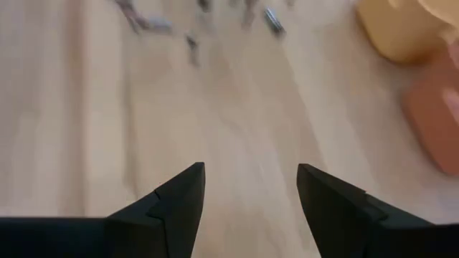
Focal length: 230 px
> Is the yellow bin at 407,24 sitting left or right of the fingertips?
right
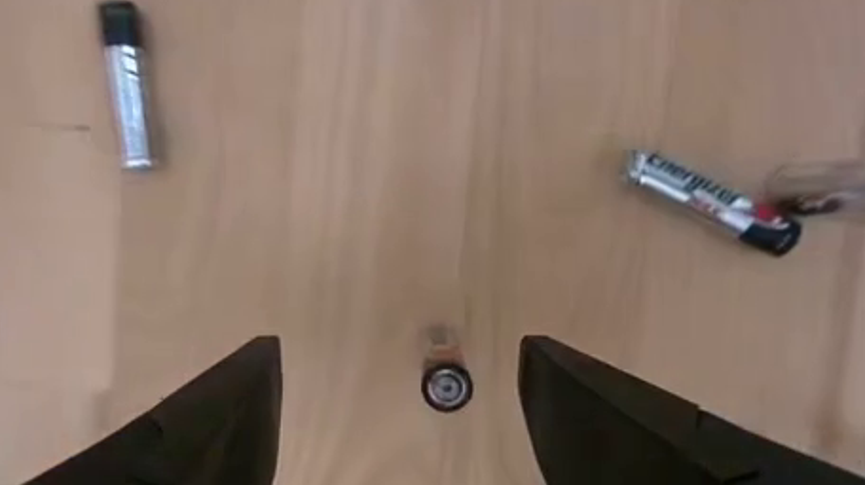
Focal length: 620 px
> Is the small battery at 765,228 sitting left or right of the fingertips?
right
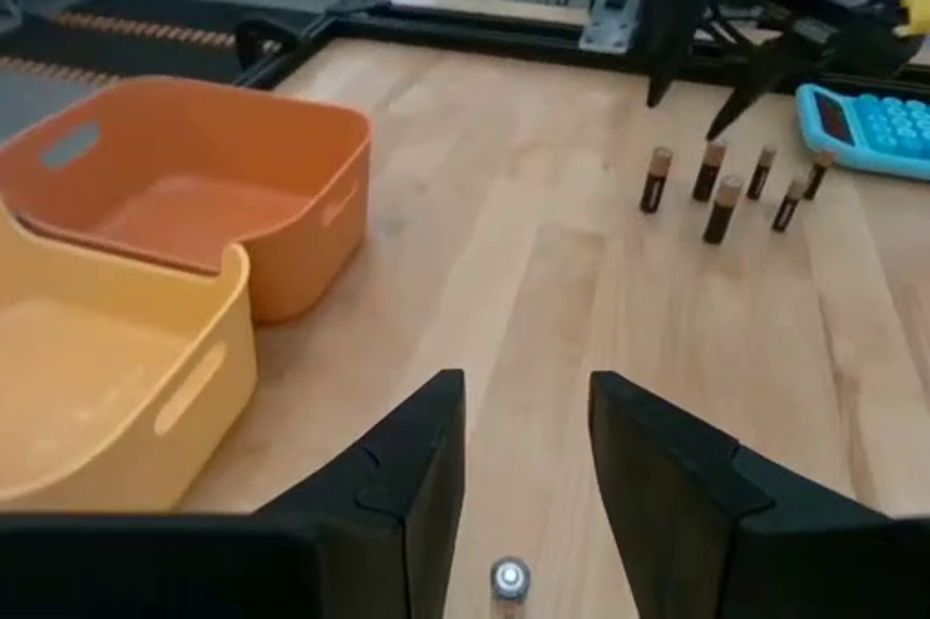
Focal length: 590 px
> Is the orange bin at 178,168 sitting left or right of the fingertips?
left
